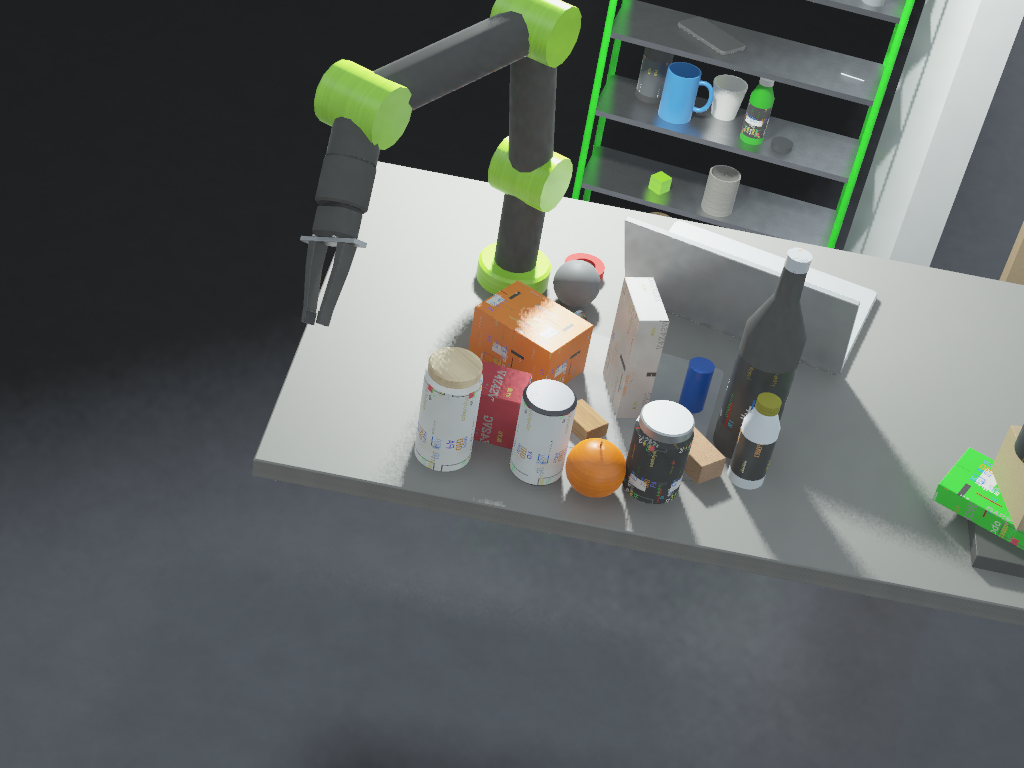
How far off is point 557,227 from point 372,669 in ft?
2.651

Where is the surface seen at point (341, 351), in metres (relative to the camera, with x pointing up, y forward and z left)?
(0.043, 2.095, 0.225)

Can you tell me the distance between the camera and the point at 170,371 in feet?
10.292

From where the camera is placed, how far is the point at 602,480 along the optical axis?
6.245 feet

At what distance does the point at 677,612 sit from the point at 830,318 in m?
0.909

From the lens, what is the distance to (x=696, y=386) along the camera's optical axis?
2.067 meters

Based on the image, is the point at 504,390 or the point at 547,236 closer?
the point at 504,390

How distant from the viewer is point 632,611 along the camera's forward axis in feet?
9.235

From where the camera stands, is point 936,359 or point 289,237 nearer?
point 936,359

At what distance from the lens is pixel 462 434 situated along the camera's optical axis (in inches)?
74.99

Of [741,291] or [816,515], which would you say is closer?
[816,515]

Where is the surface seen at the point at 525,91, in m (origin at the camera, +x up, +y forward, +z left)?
(0.371, 2.011, -0.017)

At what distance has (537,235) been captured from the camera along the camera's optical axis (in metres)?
2.196

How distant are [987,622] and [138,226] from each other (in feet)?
6.413

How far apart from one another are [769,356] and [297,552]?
1.174 meters

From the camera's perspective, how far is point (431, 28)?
4.385 m

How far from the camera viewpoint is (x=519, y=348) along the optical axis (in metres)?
2.059

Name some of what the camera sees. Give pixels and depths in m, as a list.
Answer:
- jar (448, 409): 1.873 m
